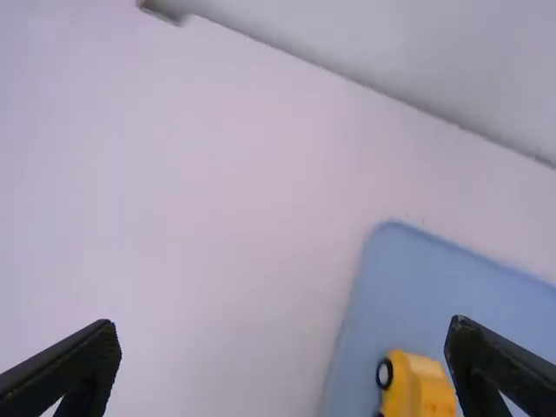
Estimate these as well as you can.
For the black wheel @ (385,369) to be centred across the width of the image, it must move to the left.
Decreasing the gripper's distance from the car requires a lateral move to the right.
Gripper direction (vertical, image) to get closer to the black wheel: down.
